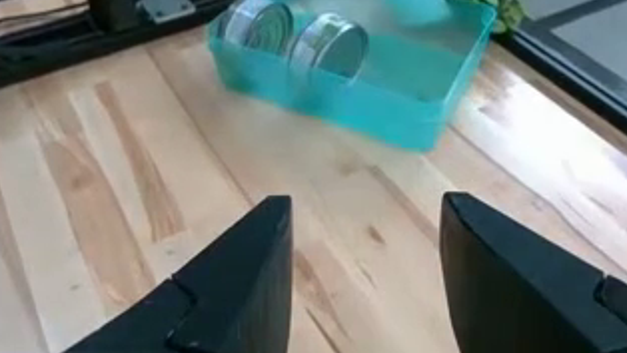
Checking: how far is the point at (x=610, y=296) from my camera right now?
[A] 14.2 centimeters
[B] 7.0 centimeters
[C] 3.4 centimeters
B
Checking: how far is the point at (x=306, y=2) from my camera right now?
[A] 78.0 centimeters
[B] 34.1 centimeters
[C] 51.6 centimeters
A
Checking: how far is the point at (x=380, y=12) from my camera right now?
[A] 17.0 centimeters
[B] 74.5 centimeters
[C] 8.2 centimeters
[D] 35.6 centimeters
B
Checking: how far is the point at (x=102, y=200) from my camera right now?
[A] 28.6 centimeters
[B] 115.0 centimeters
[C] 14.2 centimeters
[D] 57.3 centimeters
D
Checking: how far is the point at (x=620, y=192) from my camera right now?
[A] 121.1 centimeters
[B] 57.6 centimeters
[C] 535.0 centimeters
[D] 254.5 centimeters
B
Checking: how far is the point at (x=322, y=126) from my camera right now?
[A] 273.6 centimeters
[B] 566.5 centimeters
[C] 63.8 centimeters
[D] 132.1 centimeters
C
